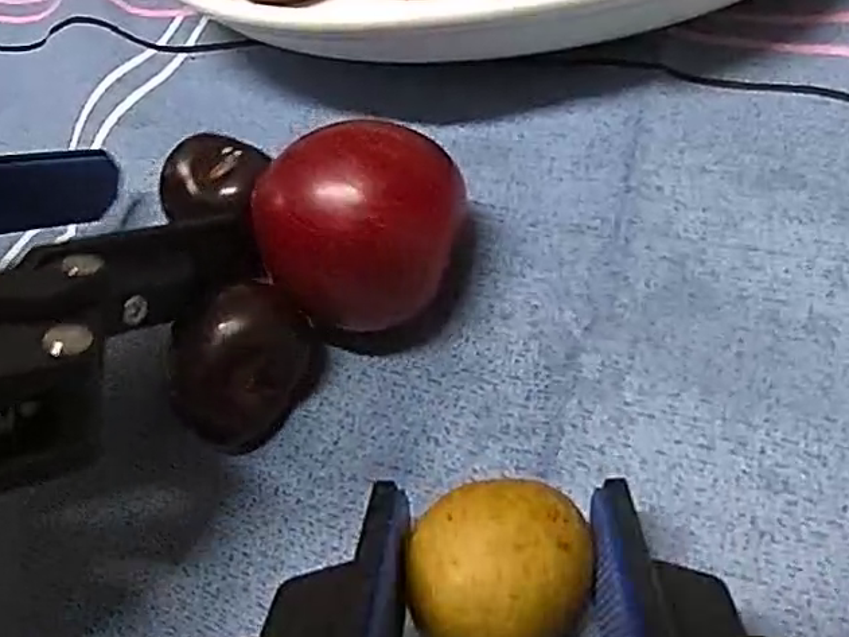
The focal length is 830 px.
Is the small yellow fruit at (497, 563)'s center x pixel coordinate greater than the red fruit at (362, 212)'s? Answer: Yes.
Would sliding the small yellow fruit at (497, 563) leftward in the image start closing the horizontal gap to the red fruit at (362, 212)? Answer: Yes.
